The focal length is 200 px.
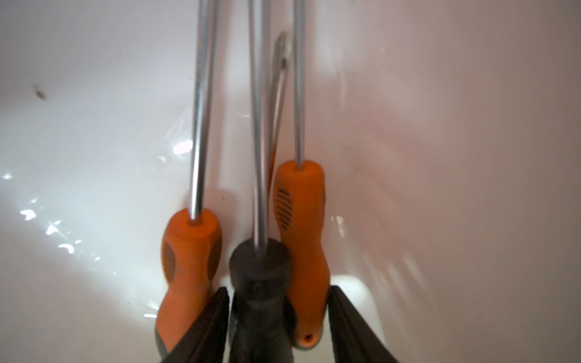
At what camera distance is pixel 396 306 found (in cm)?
10.9

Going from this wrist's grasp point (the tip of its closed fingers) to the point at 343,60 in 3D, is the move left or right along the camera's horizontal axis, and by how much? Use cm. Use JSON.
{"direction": "right", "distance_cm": 2.0}

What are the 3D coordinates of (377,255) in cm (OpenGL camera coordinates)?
(4.9, -3.6, -10.6)

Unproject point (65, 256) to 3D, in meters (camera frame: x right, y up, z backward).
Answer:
(-0.094, -0.030, -0.088)

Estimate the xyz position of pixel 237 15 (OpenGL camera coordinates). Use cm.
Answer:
(-1.4, 4.6, -6.1)

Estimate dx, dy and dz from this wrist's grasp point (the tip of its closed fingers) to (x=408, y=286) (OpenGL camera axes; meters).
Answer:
(0.064, 0.000, -0.010)

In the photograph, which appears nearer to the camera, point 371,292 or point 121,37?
point 121,37

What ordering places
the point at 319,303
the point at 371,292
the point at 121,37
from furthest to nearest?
the point at 371,292 → the point at 319,303 → the point at 121,37

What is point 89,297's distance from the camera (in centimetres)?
9.9

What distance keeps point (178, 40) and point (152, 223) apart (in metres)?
0.068

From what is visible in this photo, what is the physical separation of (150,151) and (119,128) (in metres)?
0.011

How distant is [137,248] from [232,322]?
0.175ft

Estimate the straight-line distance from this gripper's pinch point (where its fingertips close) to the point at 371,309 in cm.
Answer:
5.4

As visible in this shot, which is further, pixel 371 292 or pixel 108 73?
pixel 371 292

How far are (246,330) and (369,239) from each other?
0.069 metres

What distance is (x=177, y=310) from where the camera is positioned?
80 mm

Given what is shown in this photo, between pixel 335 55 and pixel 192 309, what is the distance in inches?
4.01

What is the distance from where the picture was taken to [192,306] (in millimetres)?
80

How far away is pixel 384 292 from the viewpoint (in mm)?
109

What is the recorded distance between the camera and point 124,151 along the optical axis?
7.5 centimetres

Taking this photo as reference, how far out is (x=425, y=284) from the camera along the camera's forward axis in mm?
102

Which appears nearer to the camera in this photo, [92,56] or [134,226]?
[92,56]

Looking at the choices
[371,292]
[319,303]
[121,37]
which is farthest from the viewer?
[371,292]

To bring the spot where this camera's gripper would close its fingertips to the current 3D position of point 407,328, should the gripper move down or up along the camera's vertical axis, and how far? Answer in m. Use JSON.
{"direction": "down", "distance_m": 0.024}

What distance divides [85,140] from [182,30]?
0.163ft

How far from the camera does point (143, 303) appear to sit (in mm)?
107

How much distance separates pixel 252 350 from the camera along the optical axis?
7.7cm
